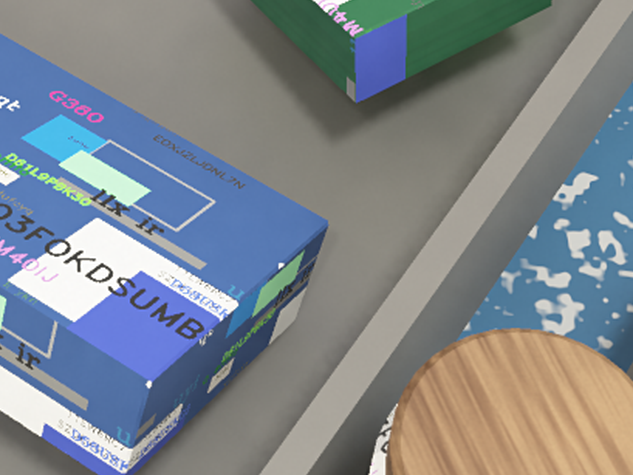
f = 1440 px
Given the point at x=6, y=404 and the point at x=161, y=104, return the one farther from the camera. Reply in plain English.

The more distant is the point at x=161, y=104.

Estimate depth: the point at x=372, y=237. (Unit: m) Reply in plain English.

Roughly 0.453 metres from the viewpoint.

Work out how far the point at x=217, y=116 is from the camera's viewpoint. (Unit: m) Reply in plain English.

Approximately 0.474 metres.

